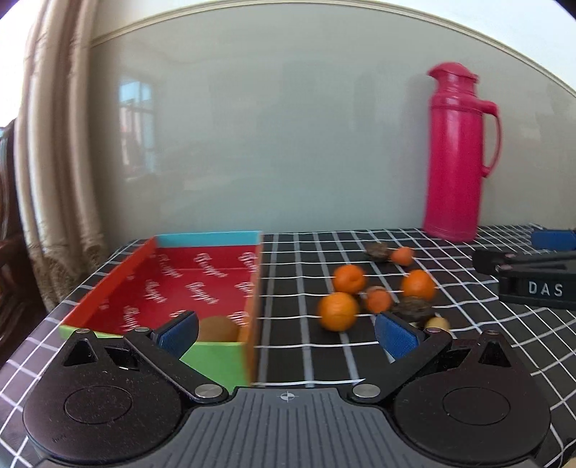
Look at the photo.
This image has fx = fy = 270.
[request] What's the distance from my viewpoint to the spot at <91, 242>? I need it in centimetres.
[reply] Seen from the camera, the spot at <91, 242> lies at a depth of 51 cm.
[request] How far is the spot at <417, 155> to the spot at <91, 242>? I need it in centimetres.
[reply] In the real scene, the spot at <417, 155> and the spot at <91, 242> are separated by 79 cm, point to point.
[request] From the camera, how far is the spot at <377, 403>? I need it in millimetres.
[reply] The depth of the spot at <377, 403> is 56 mm.
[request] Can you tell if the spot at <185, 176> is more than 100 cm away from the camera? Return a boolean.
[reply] false
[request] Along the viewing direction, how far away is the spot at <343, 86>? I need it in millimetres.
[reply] Measured from the camera, the spot at <343, 86> is 496 mm away.
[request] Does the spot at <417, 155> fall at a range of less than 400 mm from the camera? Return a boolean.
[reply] false
